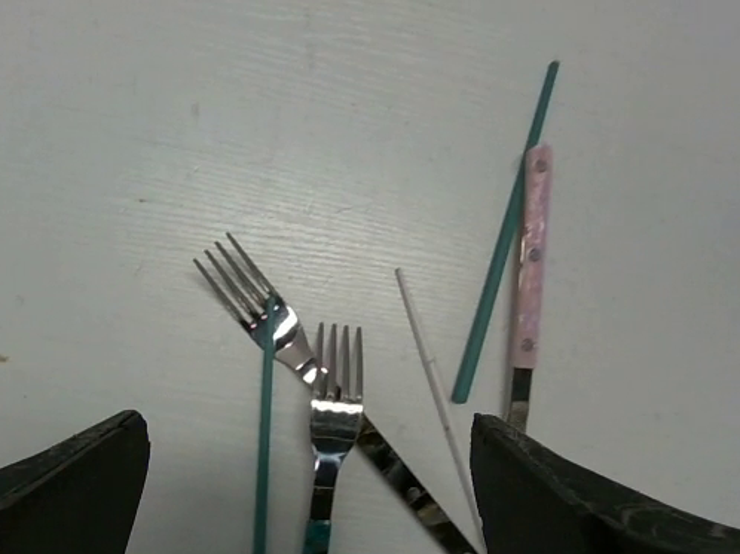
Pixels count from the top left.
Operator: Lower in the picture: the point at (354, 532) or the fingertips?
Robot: the point at (354, 532)
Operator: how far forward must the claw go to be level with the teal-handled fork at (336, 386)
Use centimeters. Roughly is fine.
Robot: 9 cm
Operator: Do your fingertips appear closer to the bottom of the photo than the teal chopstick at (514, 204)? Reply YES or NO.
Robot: YES
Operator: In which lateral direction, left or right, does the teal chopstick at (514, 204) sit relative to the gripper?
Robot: right
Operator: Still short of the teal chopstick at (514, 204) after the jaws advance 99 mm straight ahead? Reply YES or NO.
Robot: YES
